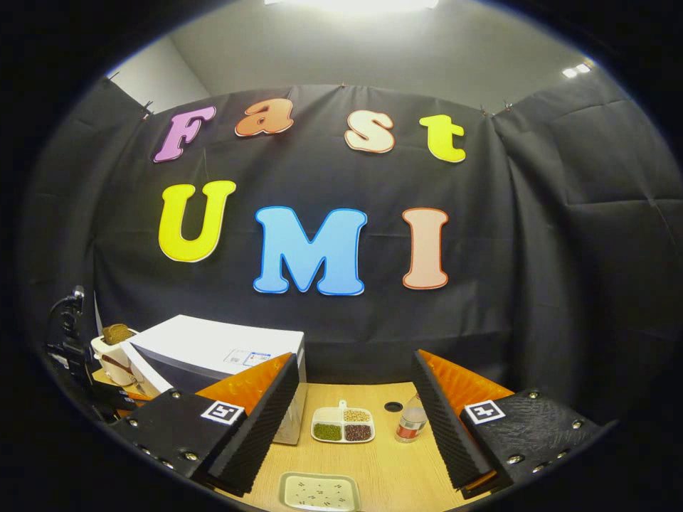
Is distance camera to point x=396, y=380 smaller than 30 centimeters? Yes or no? no
Compute the norm of the vector from point x=514, y=367 to point x=286, y=403. Reply in plain English. Estimated: 91.3 centimeters.
Kindly provide the distance between point x=331, y=116 and point x=519, y=338. Reply in plain English. Best guess: 114.5 centimeters.
